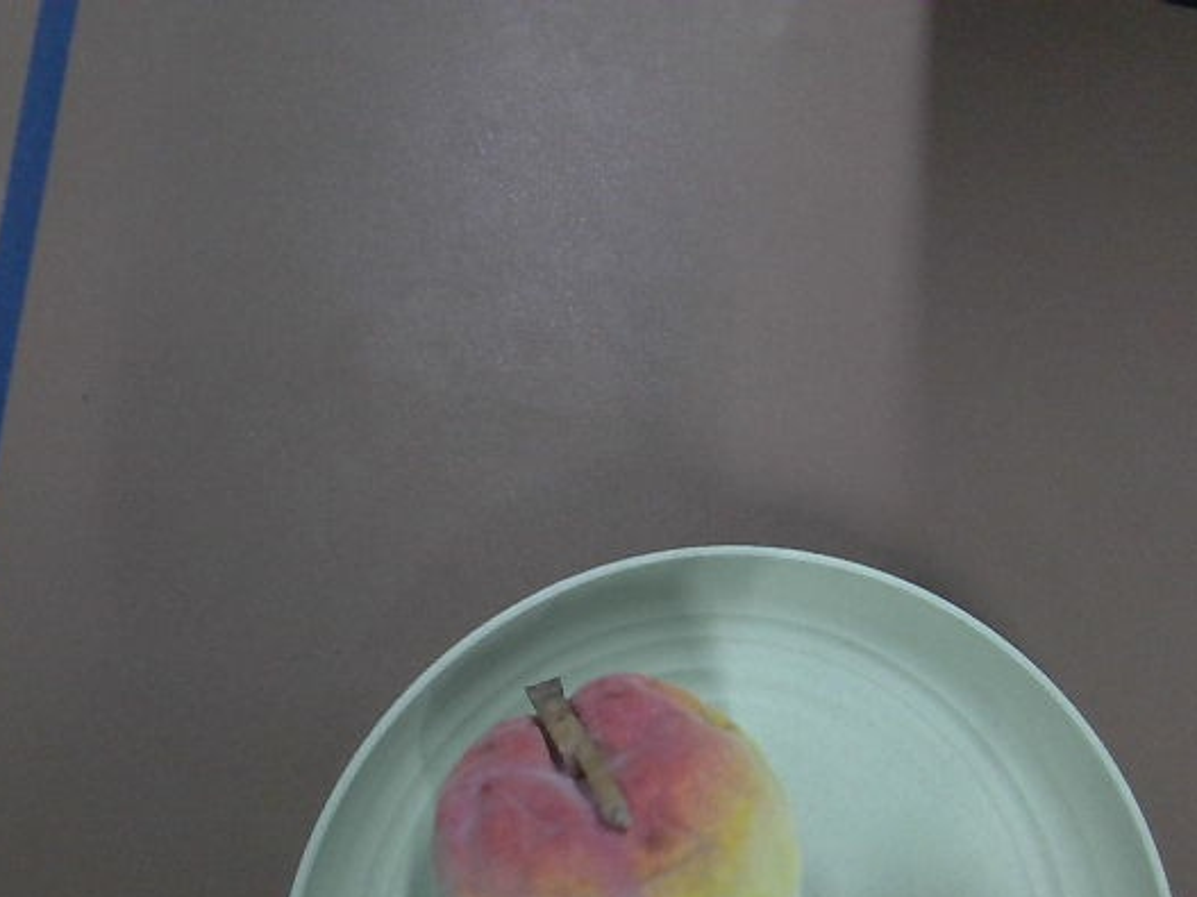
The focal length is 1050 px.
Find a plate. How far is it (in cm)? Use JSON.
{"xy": [984, 891], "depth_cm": 29.8}
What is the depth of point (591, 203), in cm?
32.5
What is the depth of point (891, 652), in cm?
30.0
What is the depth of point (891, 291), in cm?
33.0
